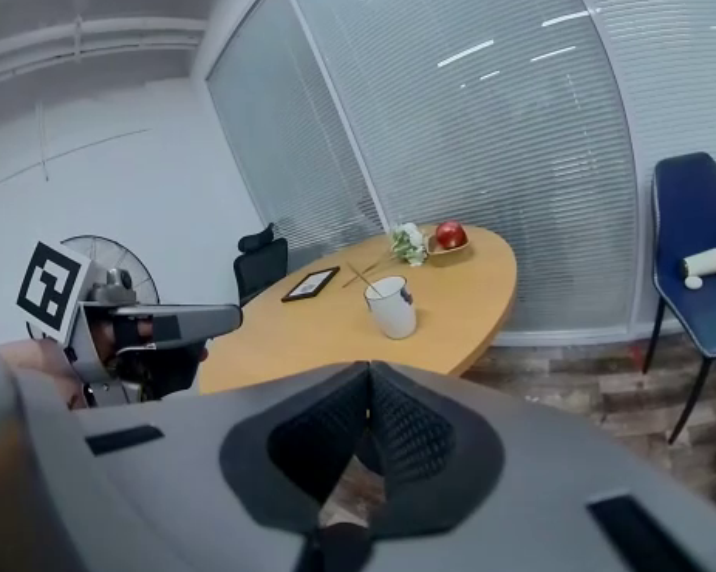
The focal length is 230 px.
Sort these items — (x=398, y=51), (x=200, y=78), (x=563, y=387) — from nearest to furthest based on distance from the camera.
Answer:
(x=398, y=51)
(x=563, y=387)
(x=200, y=78)

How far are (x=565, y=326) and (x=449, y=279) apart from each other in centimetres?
88.4

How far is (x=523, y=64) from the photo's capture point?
462 millimetres

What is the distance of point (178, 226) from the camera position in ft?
4.609

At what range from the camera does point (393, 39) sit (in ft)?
2.034

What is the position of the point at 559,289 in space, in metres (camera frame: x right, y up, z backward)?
(0.870, -0.046, -0.830)

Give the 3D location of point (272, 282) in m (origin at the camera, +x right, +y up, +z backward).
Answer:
(-0.562, 0.017, -1.510)

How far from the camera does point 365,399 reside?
0.106 metres

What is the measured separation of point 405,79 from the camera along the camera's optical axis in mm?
704

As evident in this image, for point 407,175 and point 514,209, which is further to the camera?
point 407,175

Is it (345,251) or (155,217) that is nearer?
(345,251)

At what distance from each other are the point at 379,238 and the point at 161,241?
1.500 metres

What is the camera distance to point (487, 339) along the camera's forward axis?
0.330m

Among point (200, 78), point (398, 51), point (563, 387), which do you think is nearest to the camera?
point (398, 51)

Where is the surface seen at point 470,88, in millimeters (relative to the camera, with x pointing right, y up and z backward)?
(411, 701, -608)

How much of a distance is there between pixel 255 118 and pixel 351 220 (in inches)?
37.59

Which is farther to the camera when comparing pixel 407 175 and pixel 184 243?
pixel 184 243

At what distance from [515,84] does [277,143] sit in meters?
1.284

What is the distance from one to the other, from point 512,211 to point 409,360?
78.9 centimetres

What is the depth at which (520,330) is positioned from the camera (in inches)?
41.01

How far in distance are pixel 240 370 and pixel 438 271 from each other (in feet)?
1.748

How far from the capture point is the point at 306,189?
4.281 feet

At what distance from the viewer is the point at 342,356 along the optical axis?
432 millimetres
